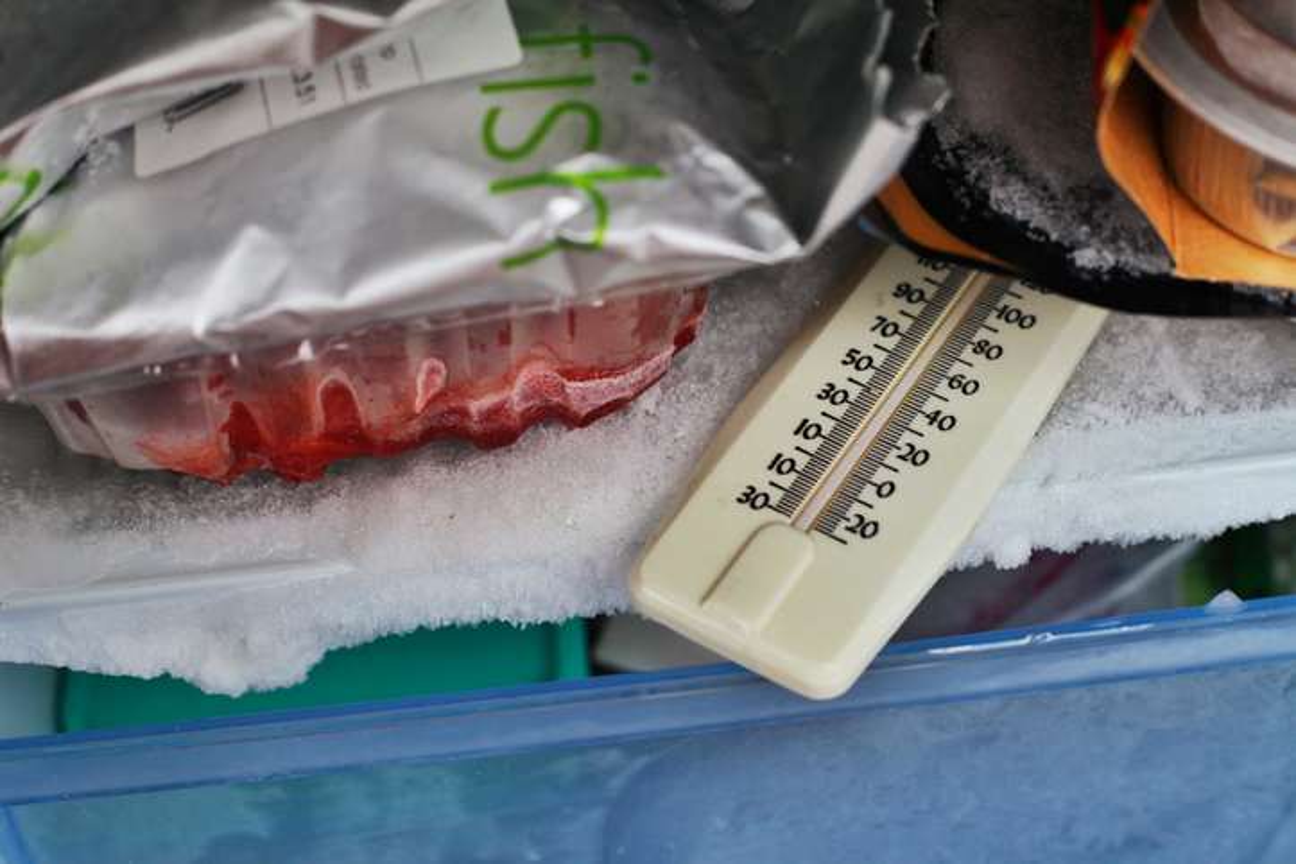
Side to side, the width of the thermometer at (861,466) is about 5cm.
